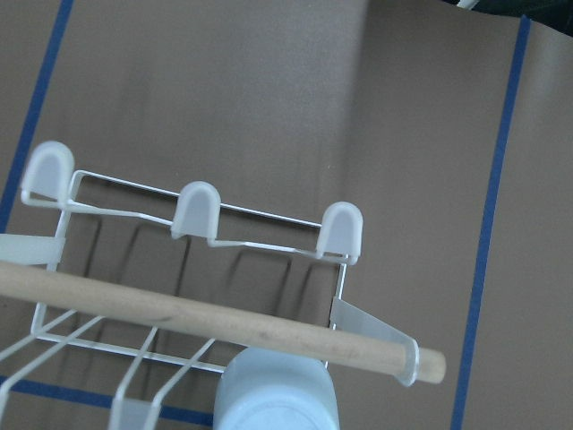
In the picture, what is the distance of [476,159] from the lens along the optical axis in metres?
0.374

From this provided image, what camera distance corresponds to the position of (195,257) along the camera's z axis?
1.111 feet

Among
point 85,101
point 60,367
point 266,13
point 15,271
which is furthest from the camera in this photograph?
point 266,13

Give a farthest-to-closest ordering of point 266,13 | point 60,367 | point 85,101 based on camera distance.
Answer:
1. point 266,13
2. point 85,101
3. point 60,367

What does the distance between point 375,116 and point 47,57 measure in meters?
0.283

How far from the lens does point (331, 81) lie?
36.7cm

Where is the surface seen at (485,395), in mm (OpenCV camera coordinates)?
(170, 156, 354)

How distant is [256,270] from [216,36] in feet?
0.676

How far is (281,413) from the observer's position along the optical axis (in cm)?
18.3

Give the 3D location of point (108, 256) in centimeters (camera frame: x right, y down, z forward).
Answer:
(-14.3, 3.4, 33.2)

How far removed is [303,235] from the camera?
1.148ft

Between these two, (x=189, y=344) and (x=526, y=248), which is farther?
(x=526, y=248)

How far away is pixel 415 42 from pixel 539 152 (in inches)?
6.00

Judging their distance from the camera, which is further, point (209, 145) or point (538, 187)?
point (538, 187)

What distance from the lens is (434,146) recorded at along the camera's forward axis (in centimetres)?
37.1

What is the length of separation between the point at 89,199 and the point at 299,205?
0.171 m

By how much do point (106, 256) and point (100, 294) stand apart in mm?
180

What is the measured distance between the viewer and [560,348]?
0.365 metres

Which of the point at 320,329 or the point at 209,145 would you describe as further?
the point at 209,145

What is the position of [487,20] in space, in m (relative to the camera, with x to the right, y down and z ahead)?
(0.188, -0.182, 0.388)

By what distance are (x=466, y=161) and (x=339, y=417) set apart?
247 mm

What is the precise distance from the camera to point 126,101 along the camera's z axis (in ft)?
1.140

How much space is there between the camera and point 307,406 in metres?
0.185
